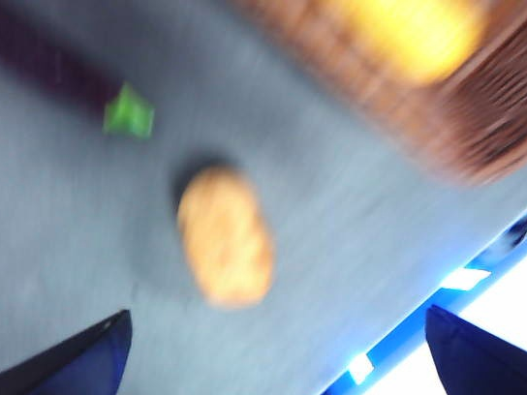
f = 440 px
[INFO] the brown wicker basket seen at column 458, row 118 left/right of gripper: right
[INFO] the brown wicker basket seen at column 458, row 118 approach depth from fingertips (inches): 8.8
